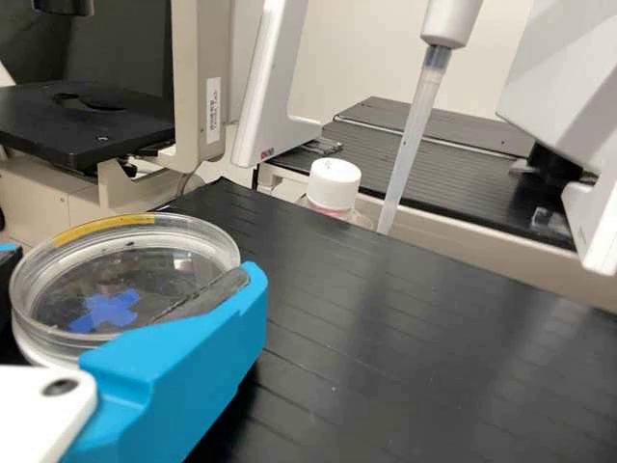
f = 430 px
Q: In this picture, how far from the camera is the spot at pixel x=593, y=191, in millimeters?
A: Somewhere near 309 millimeters.
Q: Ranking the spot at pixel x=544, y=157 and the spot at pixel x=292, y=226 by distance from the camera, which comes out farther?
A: The spot at pixel x=544, y=157 is more distant.
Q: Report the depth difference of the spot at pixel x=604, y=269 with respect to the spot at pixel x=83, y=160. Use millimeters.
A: Roughly -41 millimeters.
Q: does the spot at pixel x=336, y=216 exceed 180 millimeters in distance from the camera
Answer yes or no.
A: Yes.
